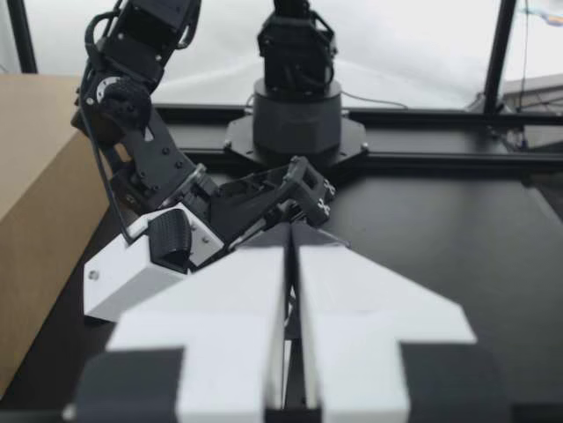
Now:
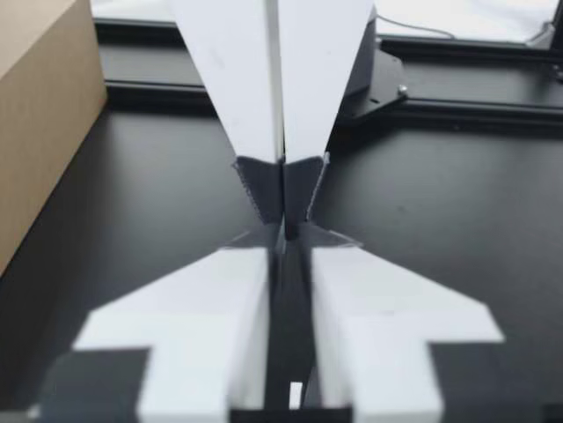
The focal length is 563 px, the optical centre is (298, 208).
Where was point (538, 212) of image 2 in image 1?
[474, 228]
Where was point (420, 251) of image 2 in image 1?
[383, 258]
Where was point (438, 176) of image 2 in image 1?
[396, 207]
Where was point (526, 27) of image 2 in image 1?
[464, 97]
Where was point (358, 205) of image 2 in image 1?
[335, 230]
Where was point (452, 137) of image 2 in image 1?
[407, 180]
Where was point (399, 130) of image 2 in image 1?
[365, 177]
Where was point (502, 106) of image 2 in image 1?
[445, 155]
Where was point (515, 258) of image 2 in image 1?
[455, 260]
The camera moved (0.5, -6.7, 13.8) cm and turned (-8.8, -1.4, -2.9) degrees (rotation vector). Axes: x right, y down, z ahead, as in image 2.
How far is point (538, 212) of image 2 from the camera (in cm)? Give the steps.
Match in image 1: (474, 228)
Lens distortion: small
Corrected for the turn = (474, 228) rotated by (8.8, 1.4, 2.9) degrees = (491, 150)
Disparity in y = 150 - 212 = -62 px
Pixels from centre = 150 - 208 = -58 px
Depth = (focal length * move down - pixels from centre * move ahead) / disparity = (563 * (-6.7) - (-58) * 13.8) / (-62) = (-3772.1 - (-800.4)) / (-62) = -2971.7 / (-62) = 47.9 cm
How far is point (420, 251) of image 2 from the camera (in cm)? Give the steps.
Match in image 1: (383, 258)
Lens distortion: small
Corrected for the turn = (383, 258) rotated by (8.8, 1.4, 2.9) degrees = (396, 176)
Disparity in y = 176 - 251 = -75 px
Pixels from centre = 176 - 208 = -32 px
Depth = (focal length * move down - pixels from centre * move ahead) / disparity = (563 * (-6.7) - (-32) * 13.8) / (-75) = (-3772.1 - (-441.6)) / (-75) = -3330.5 / (-75) = 44.4 cm
